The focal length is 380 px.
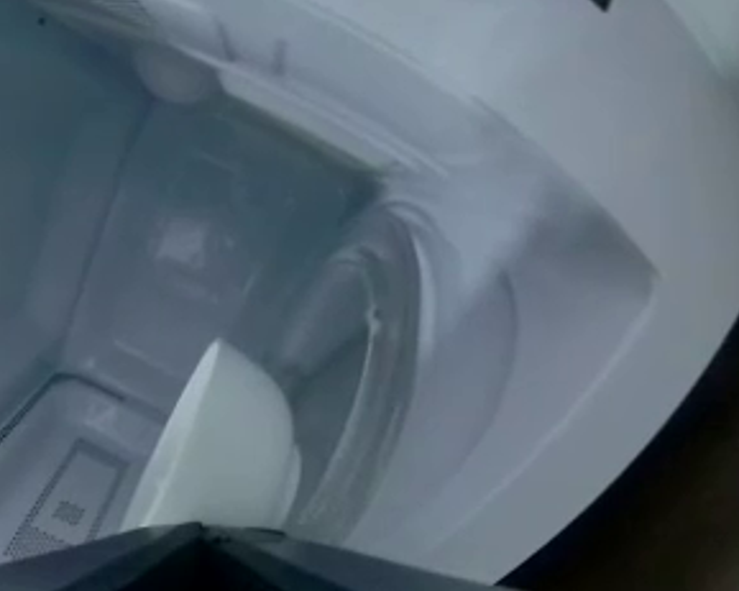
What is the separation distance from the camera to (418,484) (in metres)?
0.10

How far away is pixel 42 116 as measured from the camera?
0.12 m

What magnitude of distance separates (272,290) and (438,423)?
24.7cm

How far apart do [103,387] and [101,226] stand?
16.0cm

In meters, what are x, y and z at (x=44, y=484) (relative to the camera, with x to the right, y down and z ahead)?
(-0.233, 0.146, 0.198)

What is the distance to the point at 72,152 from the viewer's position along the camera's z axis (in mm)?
172

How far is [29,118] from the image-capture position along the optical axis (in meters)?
0.11

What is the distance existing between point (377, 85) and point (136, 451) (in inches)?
13.82

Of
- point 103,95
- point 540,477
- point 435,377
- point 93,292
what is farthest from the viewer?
point 93,292

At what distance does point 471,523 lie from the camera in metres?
0.09

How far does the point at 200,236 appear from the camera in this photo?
0.30m

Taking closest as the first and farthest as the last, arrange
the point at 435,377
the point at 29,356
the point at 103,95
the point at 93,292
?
the point at 435,377, the point at 103,95, the point at 29,356, the point at 93,292

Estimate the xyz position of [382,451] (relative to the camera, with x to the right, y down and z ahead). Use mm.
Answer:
(6, 46, 116)

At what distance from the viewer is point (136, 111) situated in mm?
232

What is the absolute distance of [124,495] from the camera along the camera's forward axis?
248 millimetres

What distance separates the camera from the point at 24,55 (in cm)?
9.1

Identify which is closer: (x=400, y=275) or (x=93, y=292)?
(x=400, y=275)

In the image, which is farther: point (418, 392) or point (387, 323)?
point (387, 323)

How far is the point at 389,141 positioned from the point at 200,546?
0.12m

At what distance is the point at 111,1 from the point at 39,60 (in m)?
0.08

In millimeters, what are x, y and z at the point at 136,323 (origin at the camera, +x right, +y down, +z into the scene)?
(-207, 23, 305)

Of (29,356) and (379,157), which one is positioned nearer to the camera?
(379,157)

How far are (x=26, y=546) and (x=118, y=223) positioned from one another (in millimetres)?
263
